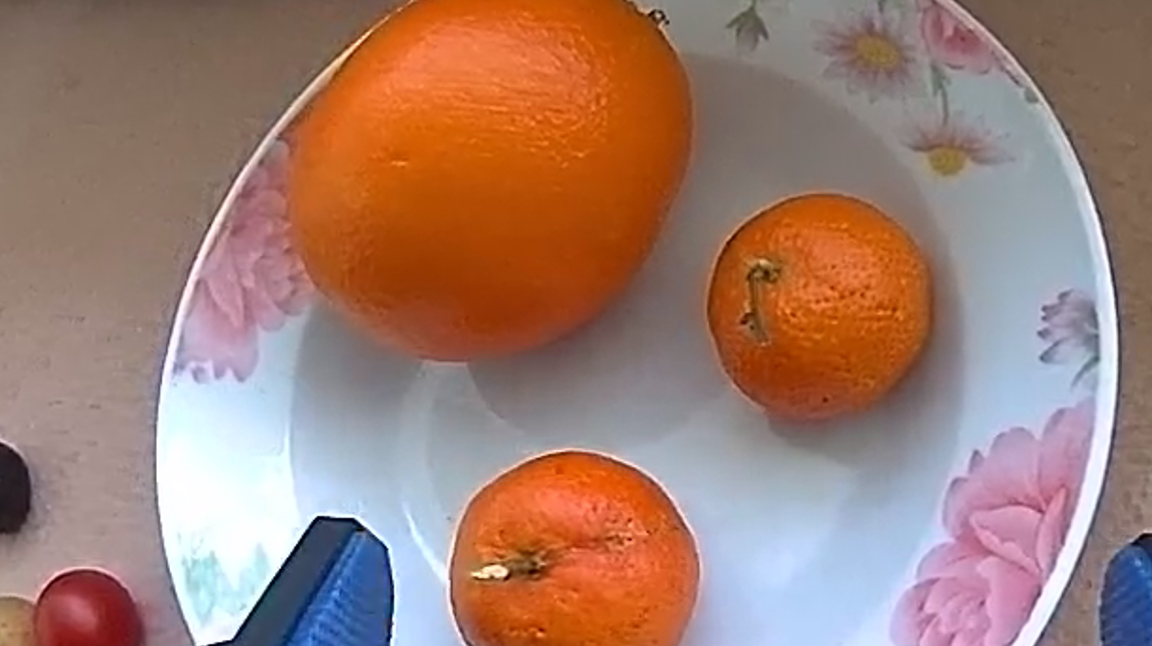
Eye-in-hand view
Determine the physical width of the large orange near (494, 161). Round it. Probably around 0.06 m.
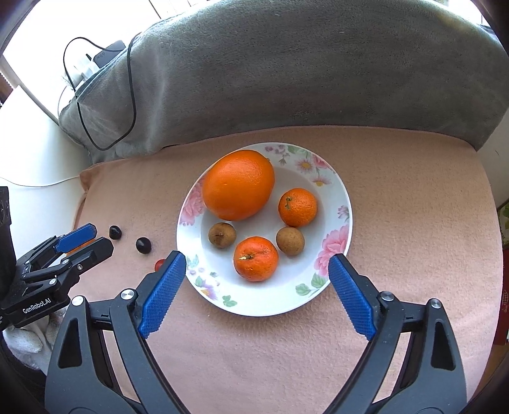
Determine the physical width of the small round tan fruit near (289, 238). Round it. Probably around 0.03 m.
